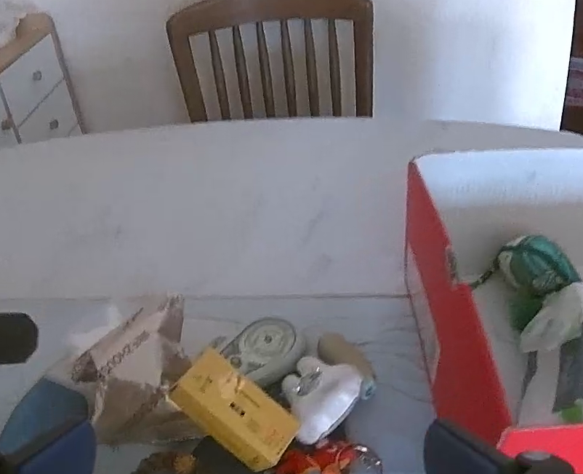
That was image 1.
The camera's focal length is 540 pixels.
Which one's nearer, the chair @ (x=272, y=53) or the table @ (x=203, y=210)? The table.
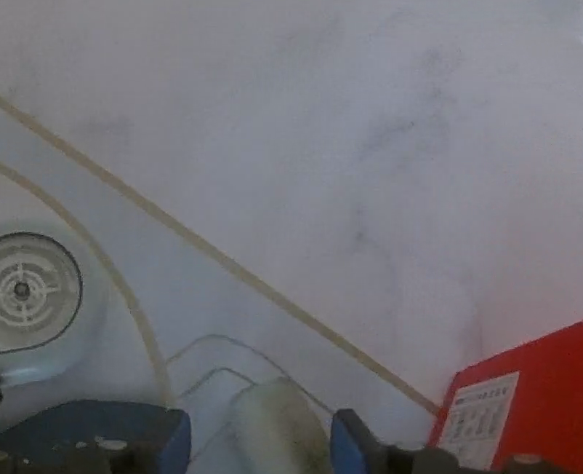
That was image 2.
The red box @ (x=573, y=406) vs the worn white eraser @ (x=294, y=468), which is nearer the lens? The red box.
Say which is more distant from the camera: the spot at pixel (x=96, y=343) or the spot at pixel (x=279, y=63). The spot at pixel (x=279, y=63).
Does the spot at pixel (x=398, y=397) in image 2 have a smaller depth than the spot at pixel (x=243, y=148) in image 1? Yes.
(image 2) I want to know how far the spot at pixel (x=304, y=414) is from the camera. About 16cm.
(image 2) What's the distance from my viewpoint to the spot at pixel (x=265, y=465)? About 15cm.
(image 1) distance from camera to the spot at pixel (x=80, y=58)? About 126cm.
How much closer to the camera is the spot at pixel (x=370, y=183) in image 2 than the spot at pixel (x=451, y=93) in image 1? 107cm.
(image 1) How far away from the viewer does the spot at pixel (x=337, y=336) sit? About 35cm.
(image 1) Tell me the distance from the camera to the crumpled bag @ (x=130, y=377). About 31cm.
